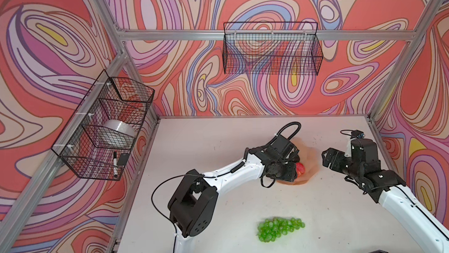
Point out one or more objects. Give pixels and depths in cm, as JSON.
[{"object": "green fake grape bunch", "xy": [271, 229], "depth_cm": 80.9}]
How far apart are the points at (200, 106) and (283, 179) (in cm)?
65.8
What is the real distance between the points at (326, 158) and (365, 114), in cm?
70.0
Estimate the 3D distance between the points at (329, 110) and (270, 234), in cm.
77.3
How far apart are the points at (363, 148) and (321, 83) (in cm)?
61.2
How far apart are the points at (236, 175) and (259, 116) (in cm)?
75.7
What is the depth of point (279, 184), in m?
0.913
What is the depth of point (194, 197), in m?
0.542
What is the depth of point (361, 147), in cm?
61.6
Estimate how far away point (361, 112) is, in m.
1.291
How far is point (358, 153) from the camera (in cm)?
62.7
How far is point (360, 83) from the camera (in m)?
1.139
